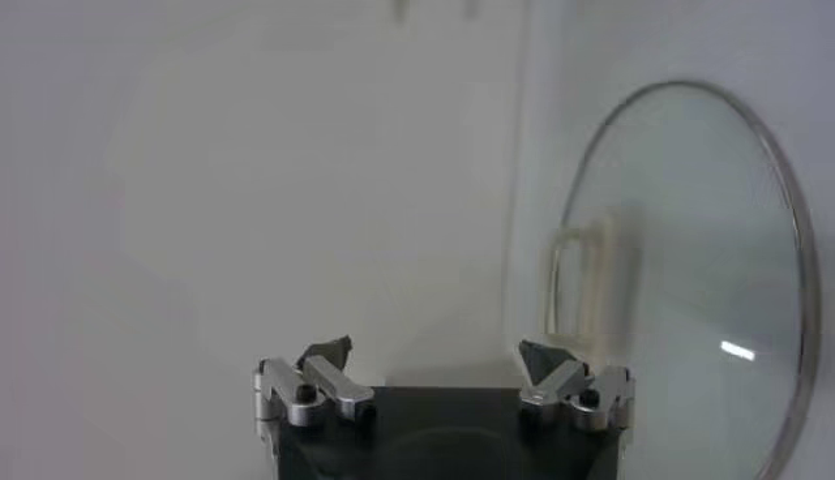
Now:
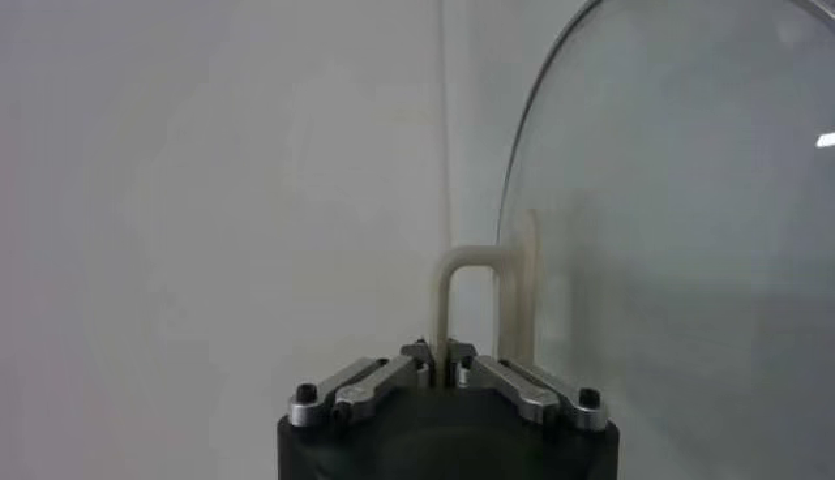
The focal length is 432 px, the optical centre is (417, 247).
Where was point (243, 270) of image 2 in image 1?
[325, 236]
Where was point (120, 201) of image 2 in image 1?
[229, 174]
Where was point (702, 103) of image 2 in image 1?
[700, 157]
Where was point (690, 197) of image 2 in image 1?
[688, 213]
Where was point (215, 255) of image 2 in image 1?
[304, 222]
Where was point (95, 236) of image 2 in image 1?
[208, 202]
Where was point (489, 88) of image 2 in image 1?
[548, 101]
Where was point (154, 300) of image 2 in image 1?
[253, 257]
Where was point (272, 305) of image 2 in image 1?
[347, 267]
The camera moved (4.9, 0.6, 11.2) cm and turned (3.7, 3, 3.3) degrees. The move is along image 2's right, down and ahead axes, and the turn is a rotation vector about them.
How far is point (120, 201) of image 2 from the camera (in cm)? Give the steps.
Same point in image 1: (229, 174)
Lens distortion: small
Without the rotation = (229, 174) rotated by (-3.7, -3, -3.3) degrees = (200, 213)
Disparity in x = 200 - 120 = 80 px
Pixels from centre = 200 - 417 = -217 px
Depth = (focal length × move right - pixels from centre × move ahead) / disparity = (432 × 4.9 - (-217) × 11.2) / 80 = (2116.8 - (-2430.4)) / 80 = 4547.2 / 80 = 56.8 cm
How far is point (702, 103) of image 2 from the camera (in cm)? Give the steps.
Same point in image 1: (700, 157)
Lens distortion: small
Without the rotation = (700, 157) rotated by (-3.7, -3, -3.3) degrees = (661, 173)
Disparity in y = 173 - 103 = 70 px
Pixels from centre = 173 - 247 = -74 px
Depth = (focal length × move down - pixels from centre × move ahead) / disparity = (432 × 0.6 - (-74) × 11.2) / 70 = (259.2 - (-828.8)) / 70 = 1088 / 70 = 15.5 cm
